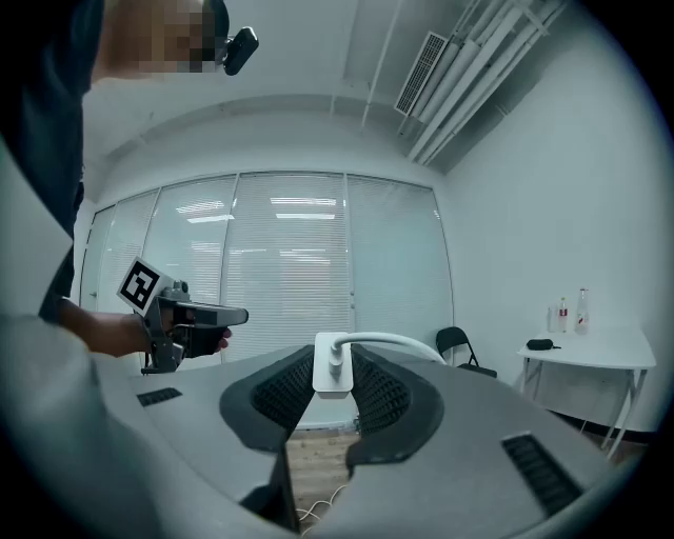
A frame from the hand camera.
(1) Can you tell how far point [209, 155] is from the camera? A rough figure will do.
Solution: around 1.4 metres
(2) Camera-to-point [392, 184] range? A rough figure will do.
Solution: around 1.7 metres
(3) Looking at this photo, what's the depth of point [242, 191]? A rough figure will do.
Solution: around 1.4 metres
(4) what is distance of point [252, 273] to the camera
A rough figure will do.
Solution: around 1.3 metres
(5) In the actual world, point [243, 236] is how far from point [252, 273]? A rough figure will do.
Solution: around 0.4 metres
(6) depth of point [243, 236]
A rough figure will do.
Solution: around 1.3 metres
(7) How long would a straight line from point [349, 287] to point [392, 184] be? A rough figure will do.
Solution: around 1.3 metres
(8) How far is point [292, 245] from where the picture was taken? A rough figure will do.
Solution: around 1.4 metres
